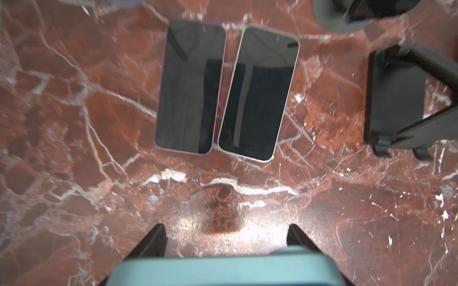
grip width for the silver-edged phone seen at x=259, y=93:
7 centimeters
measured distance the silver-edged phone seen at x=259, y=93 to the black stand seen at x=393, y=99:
18 centimeters
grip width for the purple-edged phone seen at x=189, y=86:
7 centimeters
